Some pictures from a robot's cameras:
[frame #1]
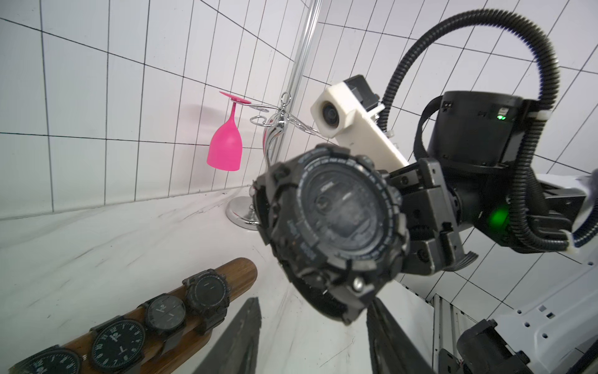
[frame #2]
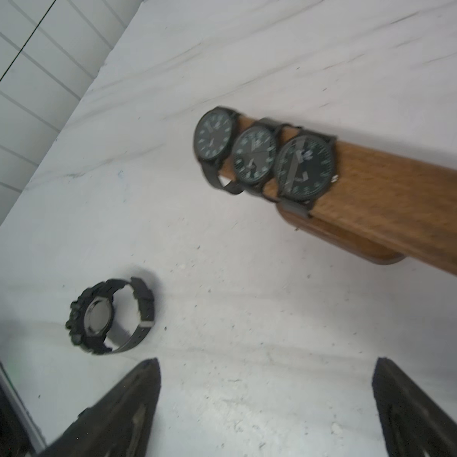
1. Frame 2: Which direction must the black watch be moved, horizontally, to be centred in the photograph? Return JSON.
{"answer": "left"}
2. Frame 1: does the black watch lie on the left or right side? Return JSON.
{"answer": "left"}
